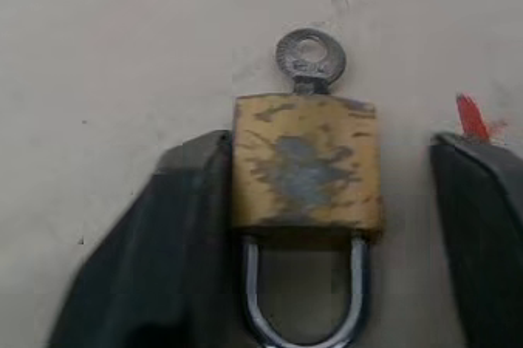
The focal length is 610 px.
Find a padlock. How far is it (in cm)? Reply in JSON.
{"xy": [307, 183], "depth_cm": 9.8}
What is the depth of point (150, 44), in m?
0.11
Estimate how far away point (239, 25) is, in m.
0.12
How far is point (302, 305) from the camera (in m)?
0.09
